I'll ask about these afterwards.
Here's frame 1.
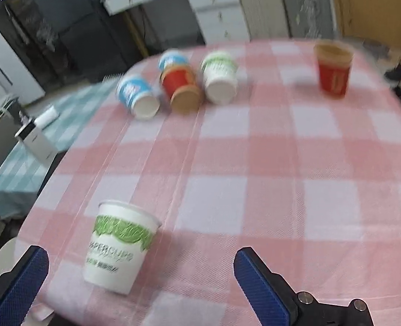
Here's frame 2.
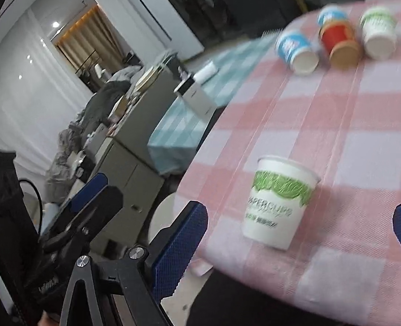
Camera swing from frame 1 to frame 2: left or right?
Left.
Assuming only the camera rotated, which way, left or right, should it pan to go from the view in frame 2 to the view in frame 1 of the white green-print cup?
Right.
